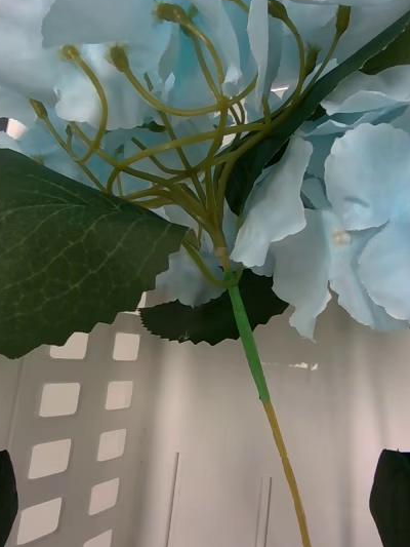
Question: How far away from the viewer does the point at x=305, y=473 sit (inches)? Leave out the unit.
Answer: 7.4

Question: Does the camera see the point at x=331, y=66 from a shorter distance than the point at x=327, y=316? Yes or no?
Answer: yes

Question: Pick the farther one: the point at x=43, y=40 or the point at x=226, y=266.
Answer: point at x=226, y=266

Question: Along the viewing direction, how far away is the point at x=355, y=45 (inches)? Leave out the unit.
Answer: 5.0

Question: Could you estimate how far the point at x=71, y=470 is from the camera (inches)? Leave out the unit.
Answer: 7.2

